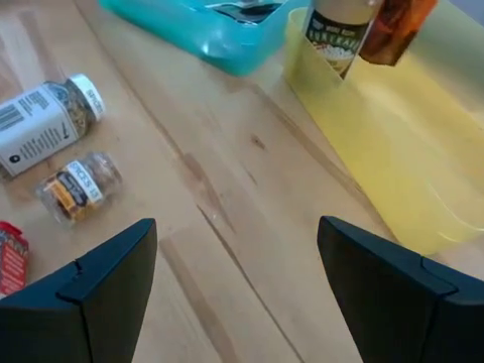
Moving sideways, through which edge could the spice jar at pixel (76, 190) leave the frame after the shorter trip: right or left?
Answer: left
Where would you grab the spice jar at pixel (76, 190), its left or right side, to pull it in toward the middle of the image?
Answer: right
